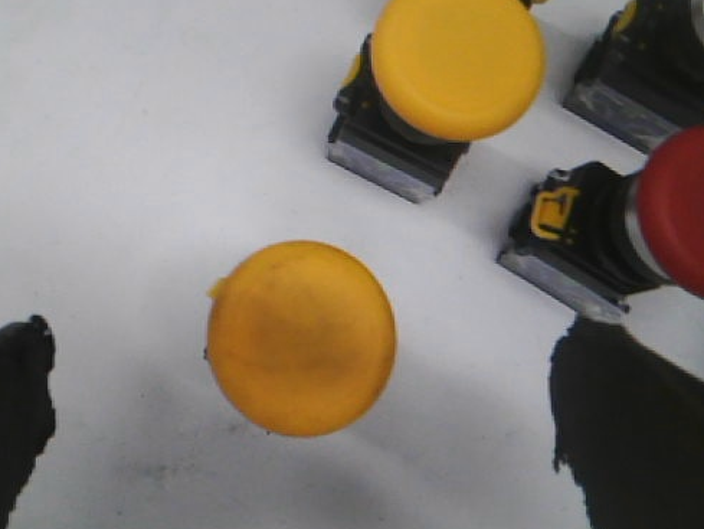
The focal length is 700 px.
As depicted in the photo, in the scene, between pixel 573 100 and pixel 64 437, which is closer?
pixel 64 437

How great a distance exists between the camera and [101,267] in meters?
0.21

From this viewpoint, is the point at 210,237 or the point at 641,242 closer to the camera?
the point at 641,242

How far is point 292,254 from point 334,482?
95mm

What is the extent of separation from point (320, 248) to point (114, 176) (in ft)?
0.32

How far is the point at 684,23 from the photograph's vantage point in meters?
0.18

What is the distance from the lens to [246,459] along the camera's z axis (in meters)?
0.21

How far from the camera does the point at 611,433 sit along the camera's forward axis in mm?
93

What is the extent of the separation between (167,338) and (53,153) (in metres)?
0.07

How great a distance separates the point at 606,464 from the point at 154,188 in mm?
157

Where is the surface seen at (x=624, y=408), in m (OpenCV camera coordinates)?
(0.033, 0.017, 0.090)

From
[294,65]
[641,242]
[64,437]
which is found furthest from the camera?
[294,65]

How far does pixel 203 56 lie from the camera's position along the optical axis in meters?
0.22

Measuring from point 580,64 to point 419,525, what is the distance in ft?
0.51

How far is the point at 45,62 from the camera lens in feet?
0.69

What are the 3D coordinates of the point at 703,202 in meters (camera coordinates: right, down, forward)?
(0.075, -0.014, 0.156)

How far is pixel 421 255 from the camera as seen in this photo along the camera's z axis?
223mm

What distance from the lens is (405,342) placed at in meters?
0.22

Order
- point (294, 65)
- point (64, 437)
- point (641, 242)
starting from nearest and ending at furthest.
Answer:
point (641, 242) < point (64, 437) < point (294, 65)

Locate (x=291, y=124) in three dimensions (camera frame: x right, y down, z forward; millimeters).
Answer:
(-19, -44, 220)

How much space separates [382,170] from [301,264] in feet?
0.24

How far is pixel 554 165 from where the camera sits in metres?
0.23

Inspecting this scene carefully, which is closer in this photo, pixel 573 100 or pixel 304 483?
pixel 304 483
